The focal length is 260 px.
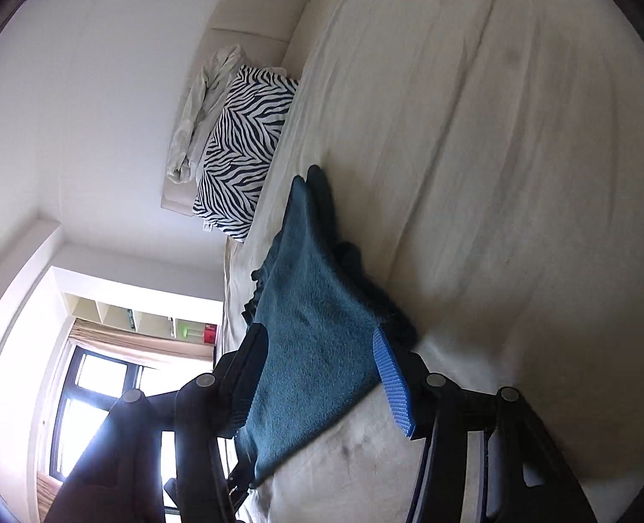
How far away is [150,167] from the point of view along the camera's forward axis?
1604 millimetres

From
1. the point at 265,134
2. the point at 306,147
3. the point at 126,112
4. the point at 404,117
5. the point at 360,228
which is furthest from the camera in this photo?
the point at 126,112

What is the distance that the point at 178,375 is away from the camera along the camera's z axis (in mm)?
2279

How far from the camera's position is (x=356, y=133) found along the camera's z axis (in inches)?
8.93

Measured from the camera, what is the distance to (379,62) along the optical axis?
0.197 meters

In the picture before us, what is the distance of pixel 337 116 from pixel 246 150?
0.521 m

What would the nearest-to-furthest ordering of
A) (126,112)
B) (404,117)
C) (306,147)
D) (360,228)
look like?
(404,117), (360,228), (306,147), (126,112)

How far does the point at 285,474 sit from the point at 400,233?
0.293 meters

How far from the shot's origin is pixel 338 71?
0.972 feet

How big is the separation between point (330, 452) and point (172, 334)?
8.819 ft

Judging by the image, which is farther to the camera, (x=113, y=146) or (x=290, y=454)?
(x=113, y=146)

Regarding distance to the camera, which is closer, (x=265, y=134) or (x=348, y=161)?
(x=348, y=161)

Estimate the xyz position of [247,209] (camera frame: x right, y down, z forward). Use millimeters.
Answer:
(-235, -165, 805)

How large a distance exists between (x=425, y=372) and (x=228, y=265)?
133.2cm

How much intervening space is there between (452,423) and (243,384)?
0.218 feet

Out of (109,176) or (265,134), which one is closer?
(265,134)

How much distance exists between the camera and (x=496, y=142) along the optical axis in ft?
0.305

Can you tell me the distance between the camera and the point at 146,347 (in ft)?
6.948

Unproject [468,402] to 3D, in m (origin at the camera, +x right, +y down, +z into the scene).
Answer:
(0.047, 0.045, 0.066)

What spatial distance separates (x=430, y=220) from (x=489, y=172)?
43 mm

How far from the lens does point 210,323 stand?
7.268 ft

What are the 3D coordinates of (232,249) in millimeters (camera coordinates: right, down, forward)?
(-448, -61, 1267)

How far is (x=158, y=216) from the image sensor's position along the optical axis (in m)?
1.864
